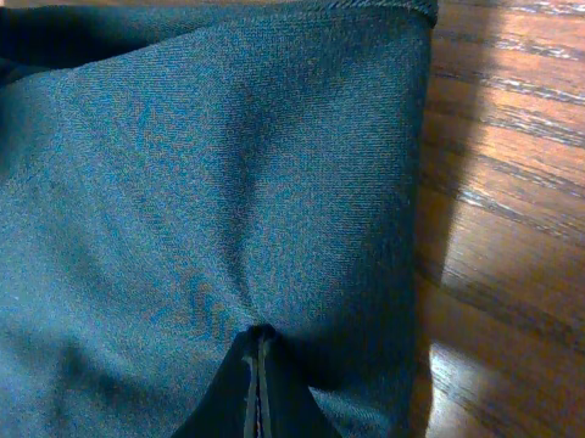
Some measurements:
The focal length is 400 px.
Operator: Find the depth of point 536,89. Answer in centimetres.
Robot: The depth is 7.4 centimeters.
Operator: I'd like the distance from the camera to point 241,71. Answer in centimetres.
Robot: The depth is 8.8 centimeters.
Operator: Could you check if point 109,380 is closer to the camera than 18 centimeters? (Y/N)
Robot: Y
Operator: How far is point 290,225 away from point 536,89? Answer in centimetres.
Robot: It comes to 5.2 centimeters.
